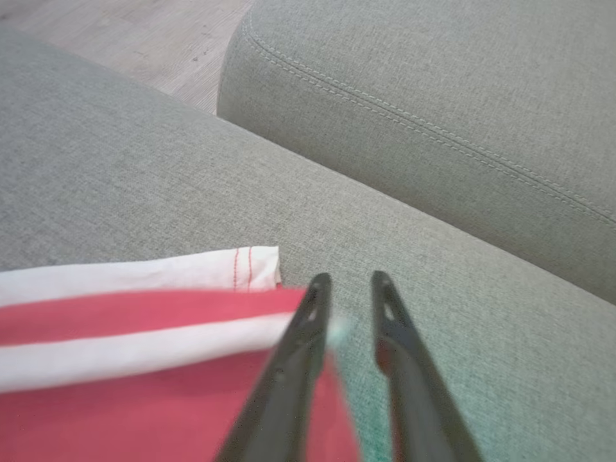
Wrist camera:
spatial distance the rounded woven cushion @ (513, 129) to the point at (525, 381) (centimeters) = 21
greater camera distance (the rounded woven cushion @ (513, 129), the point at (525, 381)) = rounded woven cushion @ (513, 129)
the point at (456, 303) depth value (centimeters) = 14
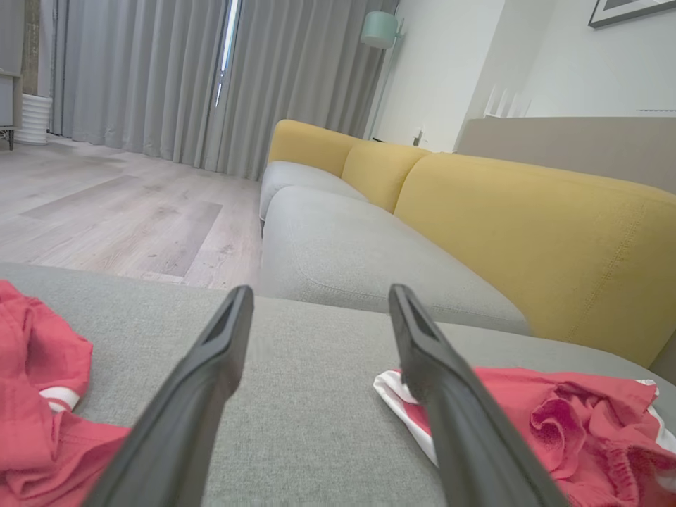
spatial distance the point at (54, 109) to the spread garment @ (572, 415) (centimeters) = 412
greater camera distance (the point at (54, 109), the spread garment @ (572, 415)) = point at (54, 109)
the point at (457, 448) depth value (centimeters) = 7
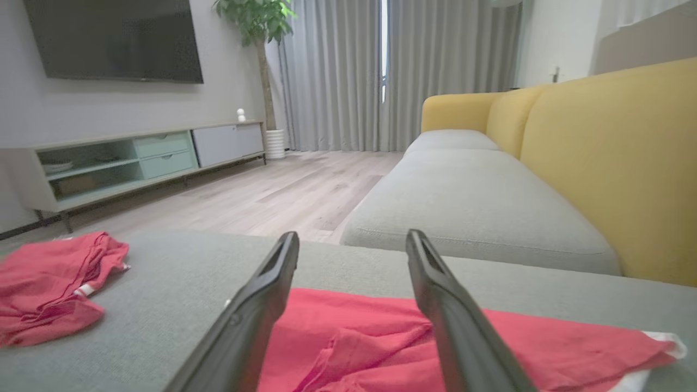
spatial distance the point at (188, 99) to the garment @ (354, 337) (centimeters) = 297
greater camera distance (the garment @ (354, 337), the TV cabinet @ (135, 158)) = TV cabinet
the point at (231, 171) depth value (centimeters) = 285
